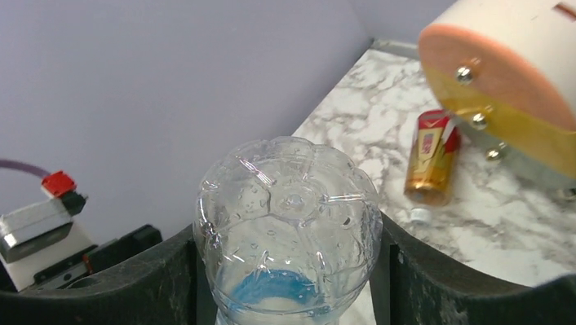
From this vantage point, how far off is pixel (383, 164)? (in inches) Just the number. 25
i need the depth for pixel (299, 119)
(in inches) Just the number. 36
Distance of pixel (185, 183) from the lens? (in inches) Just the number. 33
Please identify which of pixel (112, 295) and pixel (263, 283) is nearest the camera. pixel (112, 295)
